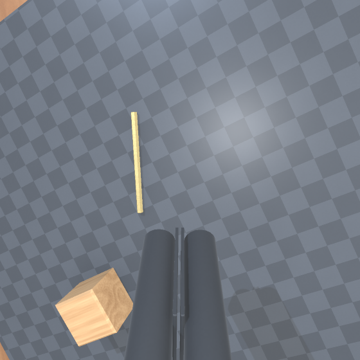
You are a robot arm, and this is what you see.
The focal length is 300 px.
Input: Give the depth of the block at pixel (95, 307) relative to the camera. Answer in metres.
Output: 0.165
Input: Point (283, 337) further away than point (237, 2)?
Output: Yep
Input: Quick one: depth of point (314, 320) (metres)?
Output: 0.166
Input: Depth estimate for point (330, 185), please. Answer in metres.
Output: 0.151
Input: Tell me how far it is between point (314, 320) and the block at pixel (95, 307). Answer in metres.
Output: 0.119
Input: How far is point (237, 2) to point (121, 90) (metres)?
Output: 0.073
